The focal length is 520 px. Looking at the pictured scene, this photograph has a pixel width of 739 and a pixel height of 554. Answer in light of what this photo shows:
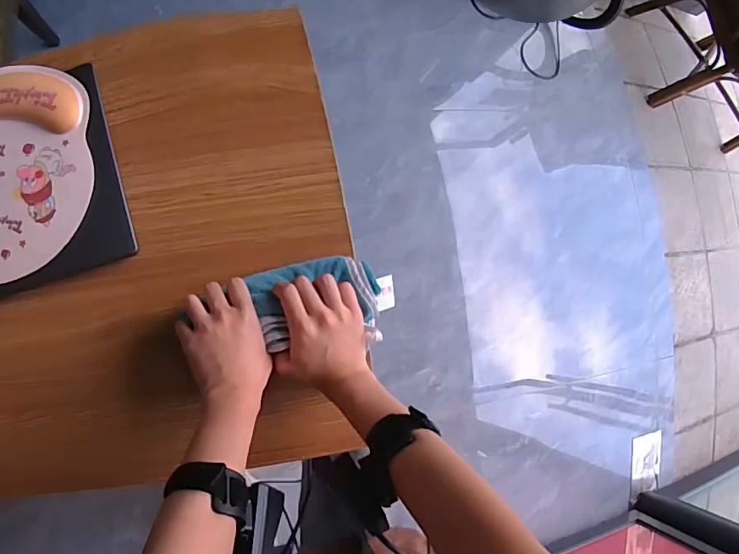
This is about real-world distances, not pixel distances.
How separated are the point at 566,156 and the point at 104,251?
138.9 centimetres

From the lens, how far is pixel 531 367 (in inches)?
54.55

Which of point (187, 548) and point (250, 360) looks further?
point (250, 360)

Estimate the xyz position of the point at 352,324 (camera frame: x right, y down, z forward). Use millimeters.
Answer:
(-15, 43, 473)

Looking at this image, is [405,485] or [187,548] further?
[405,485]

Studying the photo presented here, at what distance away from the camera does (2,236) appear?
423 mm

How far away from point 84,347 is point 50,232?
0.121m

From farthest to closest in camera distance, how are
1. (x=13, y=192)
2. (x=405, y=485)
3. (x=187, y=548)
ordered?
1. (x=13, y=192)
2. (x=405, y=485)
3. (x=187, y=548)

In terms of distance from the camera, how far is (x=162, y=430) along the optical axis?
478mm

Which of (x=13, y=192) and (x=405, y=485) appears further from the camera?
(x=13, y=192)

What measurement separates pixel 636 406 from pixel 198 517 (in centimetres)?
161.8

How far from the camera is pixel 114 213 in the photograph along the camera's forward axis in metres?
0.461

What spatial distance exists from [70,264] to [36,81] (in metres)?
0.205

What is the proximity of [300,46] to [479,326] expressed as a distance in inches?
37.91

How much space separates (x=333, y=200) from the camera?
0.537 m

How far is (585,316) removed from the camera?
1459 millimetres

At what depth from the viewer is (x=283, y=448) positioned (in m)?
0.493

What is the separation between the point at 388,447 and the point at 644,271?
1.474 metres

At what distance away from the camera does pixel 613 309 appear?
4.882 feet

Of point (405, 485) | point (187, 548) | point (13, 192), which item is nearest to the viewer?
point (187, 548)

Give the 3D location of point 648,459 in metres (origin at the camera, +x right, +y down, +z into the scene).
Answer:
(0.986, 0.558, 1.504)

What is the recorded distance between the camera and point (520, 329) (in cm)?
139.3

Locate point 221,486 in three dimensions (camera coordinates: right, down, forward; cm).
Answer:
(-9.4, 13.9, 31.3)
